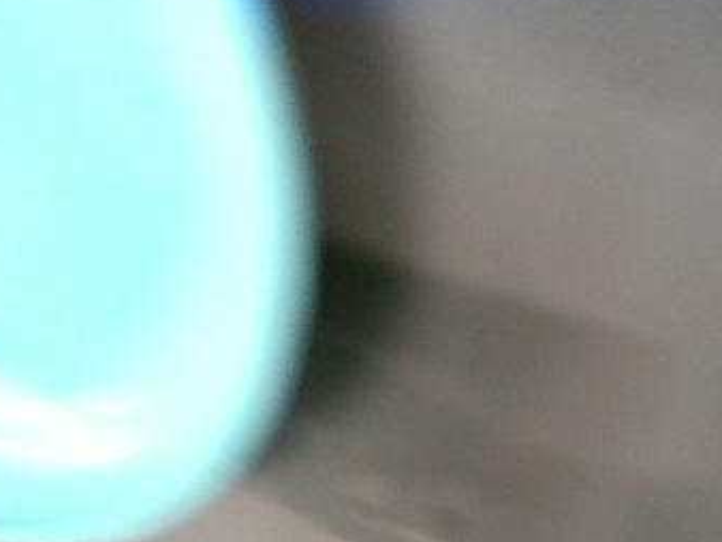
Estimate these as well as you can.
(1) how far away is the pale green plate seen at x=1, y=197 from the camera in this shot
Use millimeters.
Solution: Approximately 175 millimeters
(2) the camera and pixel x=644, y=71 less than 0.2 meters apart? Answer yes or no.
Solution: Yes
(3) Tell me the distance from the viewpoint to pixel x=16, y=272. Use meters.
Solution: Approximately 0.184 meters
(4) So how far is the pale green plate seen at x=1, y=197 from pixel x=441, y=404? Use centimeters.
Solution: Approximately 9.7 centimeters
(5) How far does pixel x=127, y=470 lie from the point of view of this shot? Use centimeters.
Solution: Approximately 18.0 centimeters
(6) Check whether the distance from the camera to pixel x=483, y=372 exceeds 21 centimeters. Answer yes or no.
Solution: No
